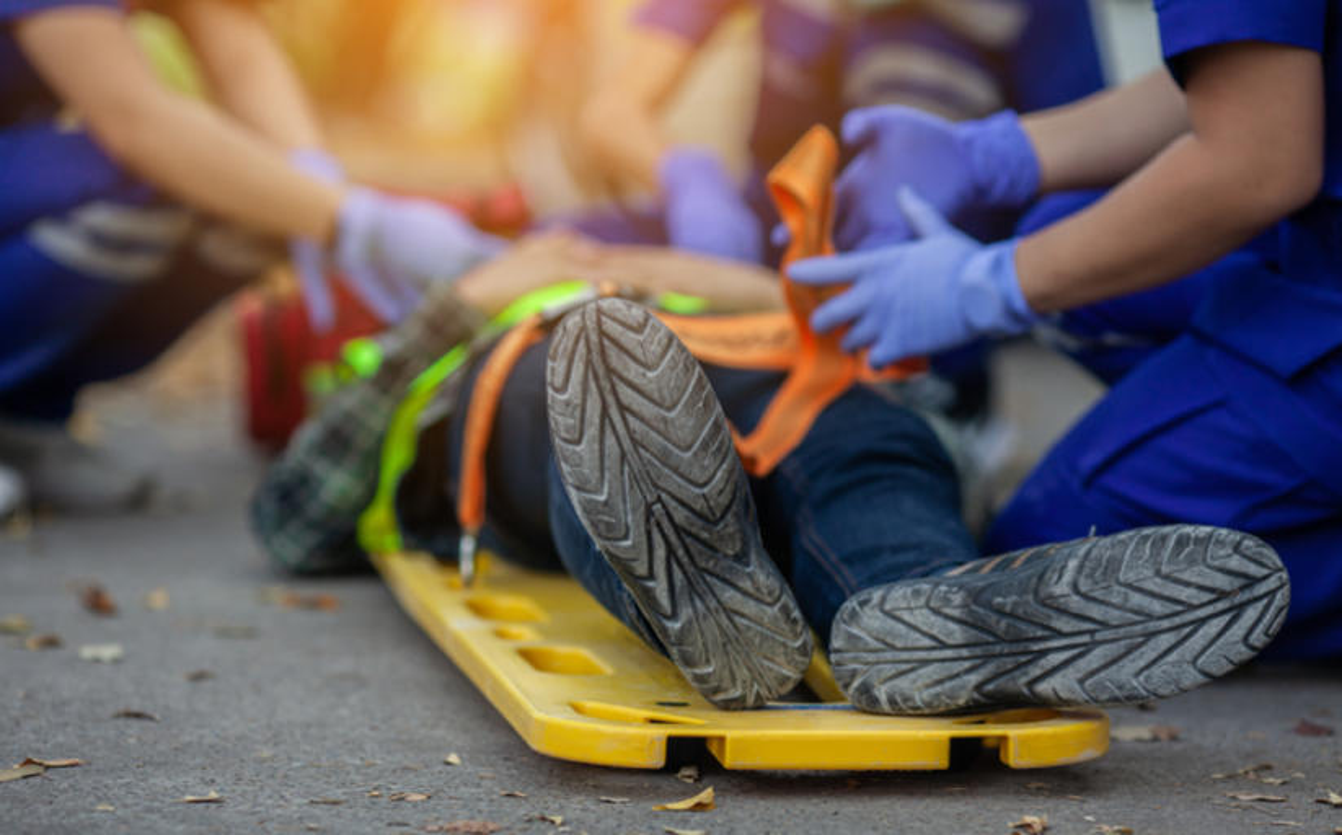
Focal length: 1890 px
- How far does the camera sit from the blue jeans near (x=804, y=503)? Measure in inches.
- 57.7 inches
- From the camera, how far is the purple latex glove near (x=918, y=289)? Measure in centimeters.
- 158.5 centimeters
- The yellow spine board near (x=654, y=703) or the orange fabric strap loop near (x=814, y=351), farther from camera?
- the orange fabric strap loop
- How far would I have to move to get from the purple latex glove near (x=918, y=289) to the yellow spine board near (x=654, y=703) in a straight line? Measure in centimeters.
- 45.2 centimeters
